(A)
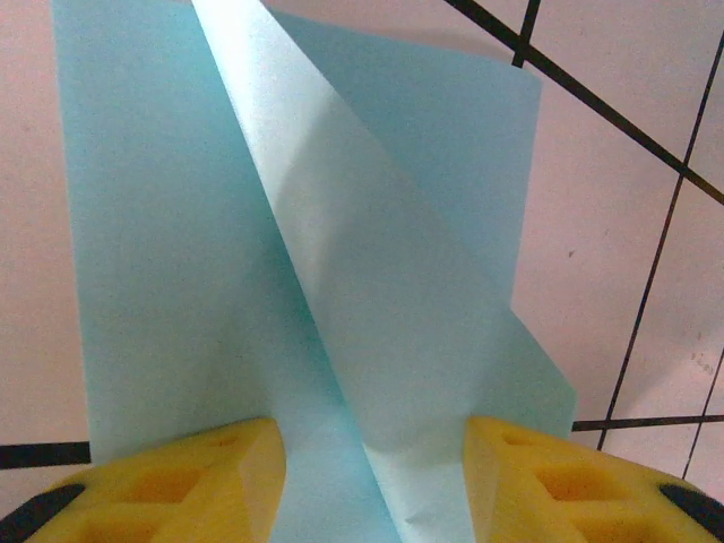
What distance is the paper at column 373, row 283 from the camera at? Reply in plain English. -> 3.4 inches.
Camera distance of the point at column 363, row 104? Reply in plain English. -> 3.5 inches, roughly.
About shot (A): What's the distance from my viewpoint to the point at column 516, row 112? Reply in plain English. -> Somewhere near 4.4 inches.
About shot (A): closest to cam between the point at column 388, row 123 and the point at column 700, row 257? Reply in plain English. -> I'd say the point at column 388, row 123.
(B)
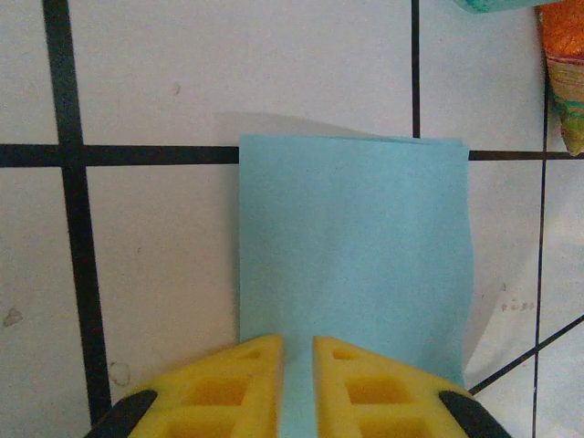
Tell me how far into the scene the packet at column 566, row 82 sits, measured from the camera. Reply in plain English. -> About 6.3 inches.
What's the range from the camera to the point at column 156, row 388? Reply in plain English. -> Estimated at 2.6 inches.
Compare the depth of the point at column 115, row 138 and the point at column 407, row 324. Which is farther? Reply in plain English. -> I'd go with the point at column 407, row 324.
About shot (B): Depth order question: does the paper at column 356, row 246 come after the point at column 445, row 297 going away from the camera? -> No
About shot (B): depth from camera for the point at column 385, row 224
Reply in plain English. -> It's 4.5 inches away.
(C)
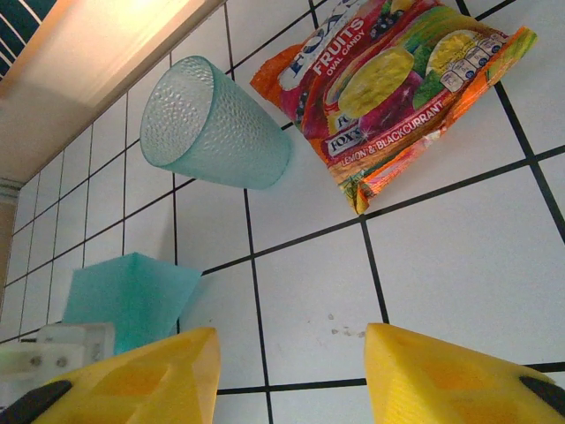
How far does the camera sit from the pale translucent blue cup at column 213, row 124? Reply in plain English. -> That's 8.1 inches.
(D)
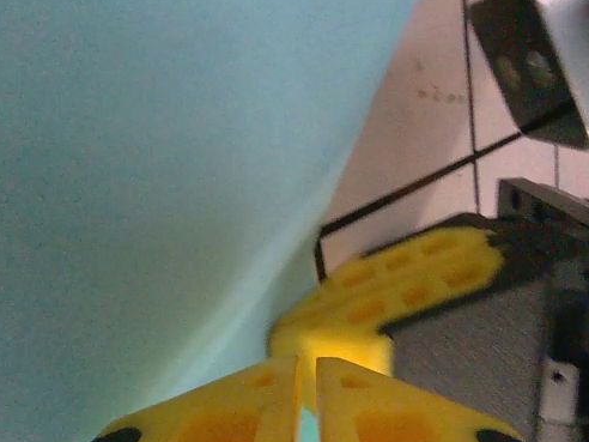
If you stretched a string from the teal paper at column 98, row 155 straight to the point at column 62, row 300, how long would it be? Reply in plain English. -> About 1.1 inches apart.
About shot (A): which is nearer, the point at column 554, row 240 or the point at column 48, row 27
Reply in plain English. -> The point at column 48, row 27, I think.
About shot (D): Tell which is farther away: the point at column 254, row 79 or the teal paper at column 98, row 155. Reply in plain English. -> That's the point at column 254, row 79.
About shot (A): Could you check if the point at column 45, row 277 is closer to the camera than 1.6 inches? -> No
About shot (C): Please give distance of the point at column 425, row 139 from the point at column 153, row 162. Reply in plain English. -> Somewhere around 6.6 inches.
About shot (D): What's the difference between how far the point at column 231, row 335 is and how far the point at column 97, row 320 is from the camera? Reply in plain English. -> Roughly 1.0 inches farther from the camera.
